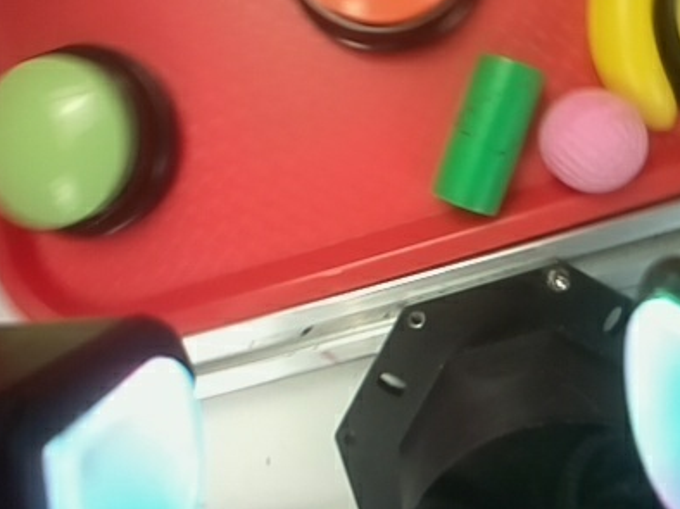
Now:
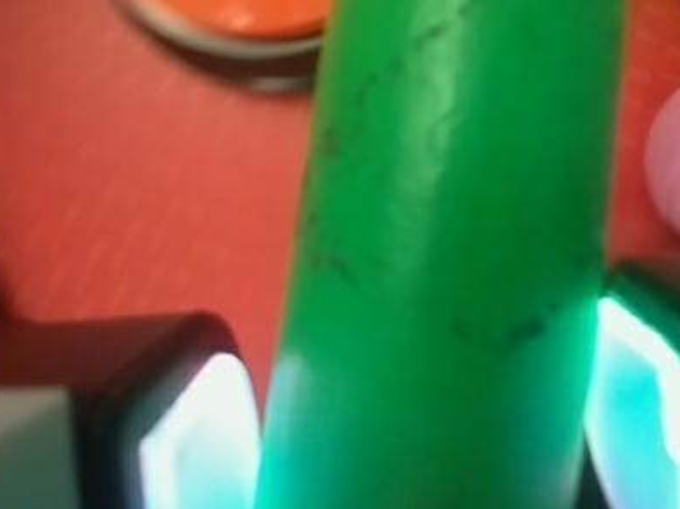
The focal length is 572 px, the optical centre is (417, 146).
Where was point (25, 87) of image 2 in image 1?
[224, 13]
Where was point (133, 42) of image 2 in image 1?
[290, 3]
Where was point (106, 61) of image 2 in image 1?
[272, 10]
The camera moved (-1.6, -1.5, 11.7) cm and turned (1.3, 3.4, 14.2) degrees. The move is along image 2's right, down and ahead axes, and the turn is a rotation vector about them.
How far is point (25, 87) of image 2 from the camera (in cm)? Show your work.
Same point in image 1: (224, 13)
Lens distortion: too large to triangulate
Depth by eye ~ 14.1 cm
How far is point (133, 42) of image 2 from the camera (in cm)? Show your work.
Same point in image 1: (290, 3)
Lens distortion: small
Corrected for the turn = (290, 3) rotated by (-1.3, -3.4, -14.2) degrees = (225, 54)
Parallax in x = 225 - 133 = 92 px
Pixels from centre = 225 - 417 = -192 px
Depth = (focal length * move right - pixels from centre * move ahead) / parallax = (572 * (-1.6) - (-192) * 11.7) / 92 = (-915.2 - (-2246.4)) / 92 = 1331.2 / 92 = 14.5 cm
